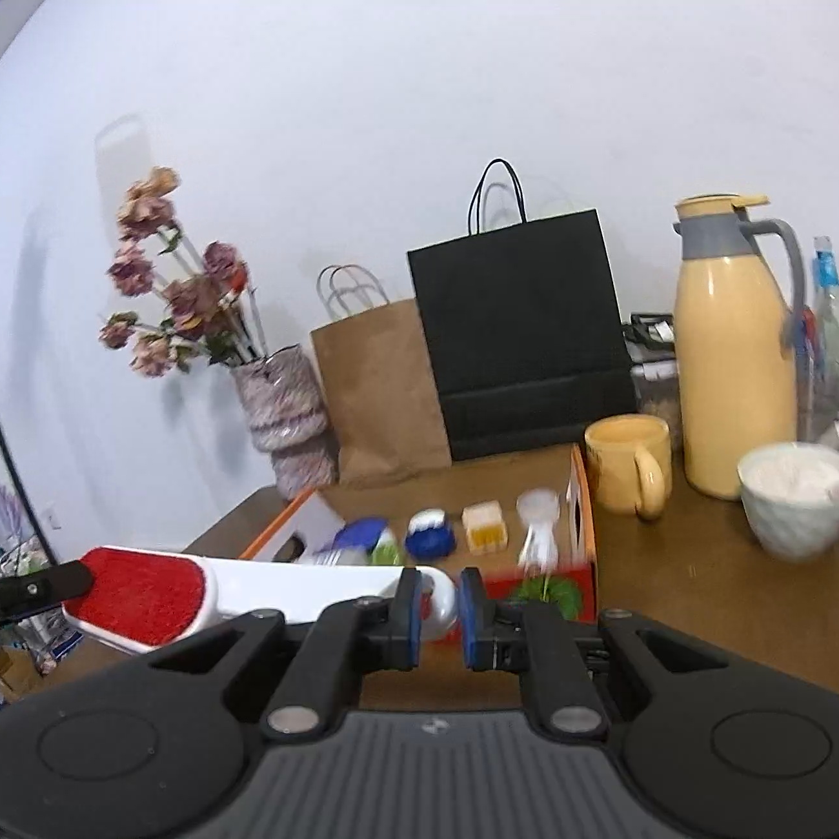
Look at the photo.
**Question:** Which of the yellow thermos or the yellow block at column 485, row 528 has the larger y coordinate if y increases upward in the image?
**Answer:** The yellow thermos.

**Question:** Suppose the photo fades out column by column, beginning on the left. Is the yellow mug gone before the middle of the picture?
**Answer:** No.

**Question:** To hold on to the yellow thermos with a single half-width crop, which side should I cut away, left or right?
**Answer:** Left.

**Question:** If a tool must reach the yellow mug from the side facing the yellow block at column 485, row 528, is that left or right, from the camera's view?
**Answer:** Left.

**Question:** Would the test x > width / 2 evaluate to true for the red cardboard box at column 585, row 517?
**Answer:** Yes.

